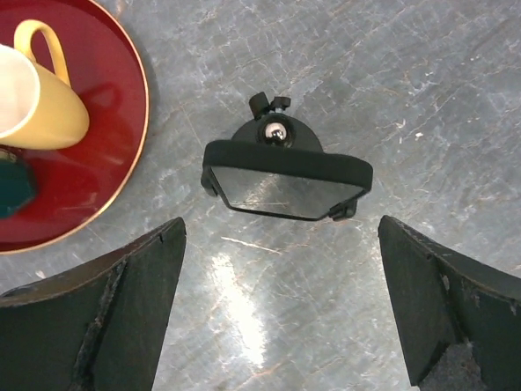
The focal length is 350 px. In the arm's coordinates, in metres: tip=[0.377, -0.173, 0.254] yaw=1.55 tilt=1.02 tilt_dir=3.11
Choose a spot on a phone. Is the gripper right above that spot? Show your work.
Phone: pixel (286, 184)
Going straight down, the gripper lands at: (281, 227)
Gap right in the picture ≈ 0.003 m
Gap up in the picture ≈ 0.019 m
Picture right, in the arm's axes = (cos(yaw), sin(yaw)) = (cos(1.55), sin(1.55)) = (0.021, 1.000)
Picture up, in the arm's axes = (-sin(yaw), cos(yaw)) = (-1.000, 0.021)
Move = gap right × picture right + gap up × picture up = 0.003 × (0.021, 1.000) + 0.019 × (-1.000, 0.021) = (-0.019, 0.003) m
Target = tip + move = (0.377, -0.173) + (-0.019, 0.003) = (0.358, -0.170) m
Length of the move = √((-0.019)² + 0.003²) = 0.019 m
Lined up (within 0.02 m)? 0.019 < 0.02, so yes
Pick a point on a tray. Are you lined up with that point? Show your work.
Tray: pixel (97, 144)
Going straight down, the gripper lands at: (281, 227)
Gap right in the picture ≈ -0.207 m
Gap up in the picture ≈ 0.092 m
Picture right, in the arm's axes = (cos(yaw), sin(yaw)) = (cos(1.55), sin(1.55)) = (0.021, 1.000)
Picture up, in the arm's axes = (-sin(yaw), cos(yaw)) = (-1.000, 0.021)
Move = gap right × picture right + gap up × picture up = -0.207 × (0.021, 1.000) + 0.092 × (-1.000, 0.021) = (-0.096, -0.205) m
Target = tip + move = (0.377, -0.173) + (-0.096, -0.205) = (0.281, -0.378) m
Length of the move = √((-0.096)² + (-0.205)²) = 0.226 m
Lined up (within 0.02 m)? 0.226 ≥ 0.02, so no
